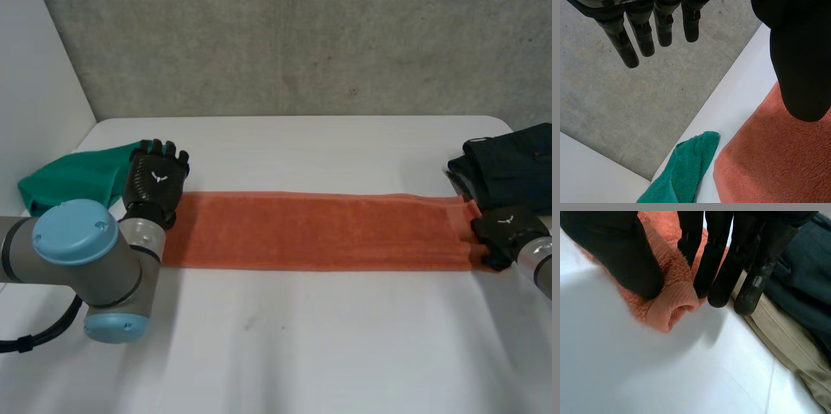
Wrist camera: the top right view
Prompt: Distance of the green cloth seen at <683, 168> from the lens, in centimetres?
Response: About 31 cm.

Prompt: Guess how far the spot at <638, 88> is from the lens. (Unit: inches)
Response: About 23 in.

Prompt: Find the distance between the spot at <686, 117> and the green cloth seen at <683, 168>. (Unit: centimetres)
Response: About 33 cm.

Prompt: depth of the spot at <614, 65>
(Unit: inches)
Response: About 22 in.

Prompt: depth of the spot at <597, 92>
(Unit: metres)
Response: About 0.57 m.

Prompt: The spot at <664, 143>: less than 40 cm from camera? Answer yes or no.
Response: No.

